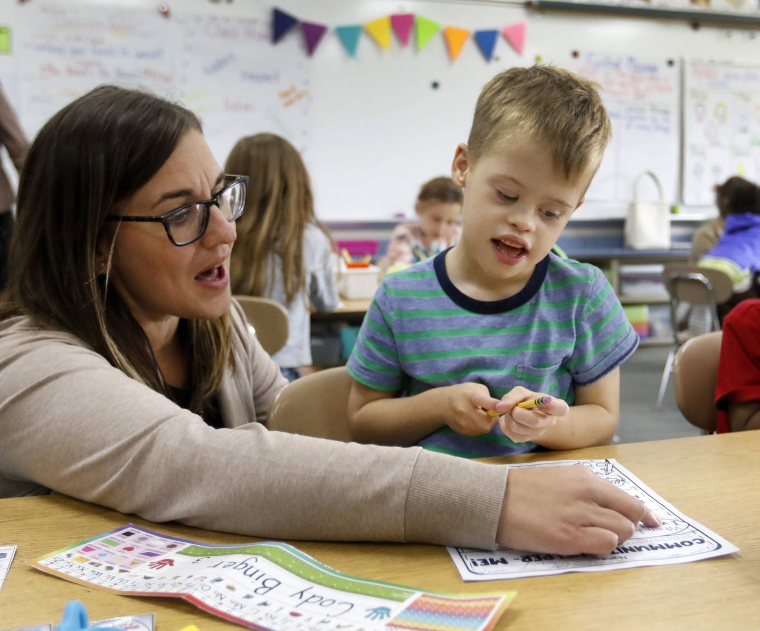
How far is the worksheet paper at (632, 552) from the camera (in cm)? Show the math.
Edge pixels: (455, 565), (731, 543)
Actual span: about 27.5 cm
Apparent span = sqrt((731 - 455)^2 + (565 - 543)^2) = 277 px
Focal length: about 680 px
Depth = focal length * actual span / apparent span = 680 * 27.5 / 277 = 67.5 cm
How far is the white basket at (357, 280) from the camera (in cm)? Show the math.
Edge pixels: (339, 282), (379, 282)
Actual span: about 18.3 cm
Apparent span = 379 - 339 = 40 px
Depth = focal length * actual span / apparent span = 680 * 18.3 / 40 = 311.1 cm
